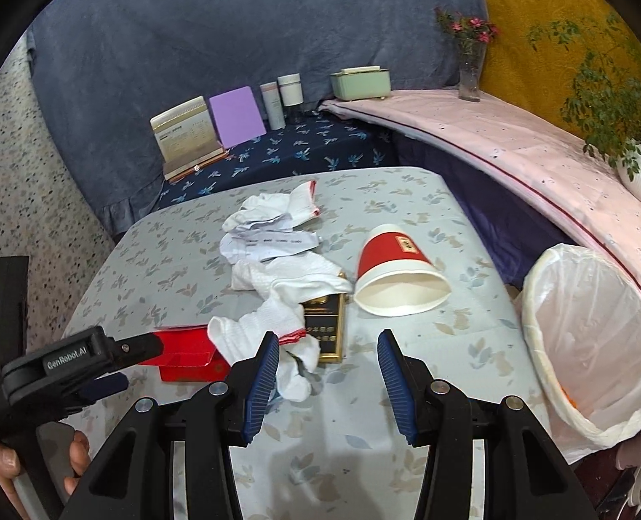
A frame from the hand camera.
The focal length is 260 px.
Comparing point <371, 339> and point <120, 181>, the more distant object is point <120, 181>.
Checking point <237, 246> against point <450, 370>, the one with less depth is point <450, 370>.
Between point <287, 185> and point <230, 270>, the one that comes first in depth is point <230, 270>.
